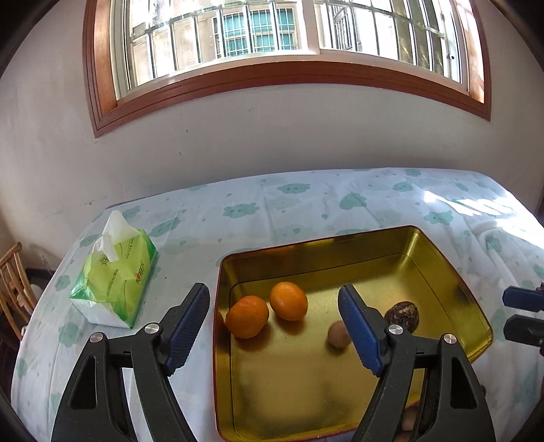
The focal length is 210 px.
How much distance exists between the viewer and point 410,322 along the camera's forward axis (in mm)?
150

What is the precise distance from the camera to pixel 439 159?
550 millimetres

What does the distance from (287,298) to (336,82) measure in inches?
21.42

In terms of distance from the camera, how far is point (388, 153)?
0.558m

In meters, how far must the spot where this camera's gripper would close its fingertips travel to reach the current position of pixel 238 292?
0.111

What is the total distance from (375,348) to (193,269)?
24.9cm

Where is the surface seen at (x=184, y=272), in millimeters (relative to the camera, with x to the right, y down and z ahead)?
(-120, 57, 263)

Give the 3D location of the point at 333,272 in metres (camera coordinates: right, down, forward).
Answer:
(0.071, 0.050, 0.239)

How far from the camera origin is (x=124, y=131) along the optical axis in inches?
19.56

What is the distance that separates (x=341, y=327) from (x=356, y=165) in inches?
21.61

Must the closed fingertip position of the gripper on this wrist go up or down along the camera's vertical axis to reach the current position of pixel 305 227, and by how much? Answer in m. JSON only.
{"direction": "up", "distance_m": 0.038}

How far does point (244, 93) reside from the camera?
46.8 cm

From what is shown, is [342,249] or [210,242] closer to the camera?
[342,249]

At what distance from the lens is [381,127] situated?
1.679 ft

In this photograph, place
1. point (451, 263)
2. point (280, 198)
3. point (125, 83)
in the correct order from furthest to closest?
point (125, 83), point (280, 198), point (451, 263)

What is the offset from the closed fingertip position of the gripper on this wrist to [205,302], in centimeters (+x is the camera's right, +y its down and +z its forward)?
(-3.7, 0.5, -2.5)

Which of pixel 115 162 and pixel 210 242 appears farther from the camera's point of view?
pixel 115 162

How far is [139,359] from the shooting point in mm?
52

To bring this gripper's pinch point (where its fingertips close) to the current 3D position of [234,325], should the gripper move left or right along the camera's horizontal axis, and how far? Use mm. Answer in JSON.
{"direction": "left", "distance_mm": 33}

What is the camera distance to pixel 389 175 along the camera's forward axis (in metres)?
0.446

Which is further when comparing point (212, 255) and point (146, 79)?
point (146, 79)

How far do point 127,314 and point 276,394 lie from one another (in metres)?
0.184

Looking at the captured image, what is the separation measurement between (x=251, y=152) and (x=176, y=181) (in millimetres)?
261

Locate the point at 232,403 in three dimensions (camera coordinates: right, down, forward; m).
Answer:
(-0.034, 0.145, 0.128)

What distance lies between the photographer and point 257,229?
32.3 cm

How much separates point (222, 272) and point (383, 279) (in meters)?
0.183

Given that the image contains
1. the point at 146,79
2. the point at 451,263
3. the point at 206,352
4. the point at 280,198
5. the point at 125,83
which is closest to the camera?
the point at 206,352
